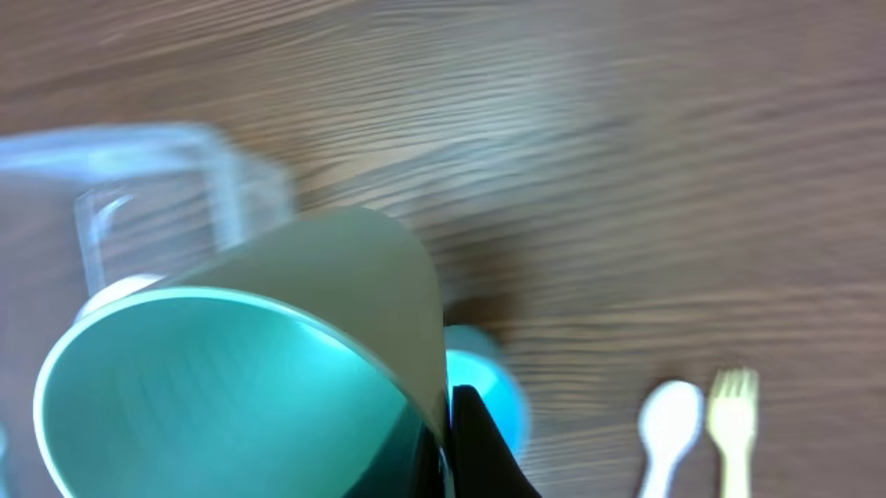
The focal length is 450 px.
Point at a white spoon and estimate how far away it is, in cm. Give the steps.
Position in the image: (672, 412)
Edges: (641, 439), (697, 439)
Span in the image = 697 - 641 = 56 px
Actual span ≈ 3.5 cm
Distance = focal length * actual span / span in the image = 450 * 3.5 / 56 = 28.1 cm
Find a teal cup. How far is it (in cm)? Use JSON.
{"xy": [309, 396], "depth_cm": 13.9}
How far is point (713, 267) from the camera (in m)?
0.280
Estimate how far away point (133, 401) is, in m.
0.096
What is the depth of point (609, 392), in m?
0.295
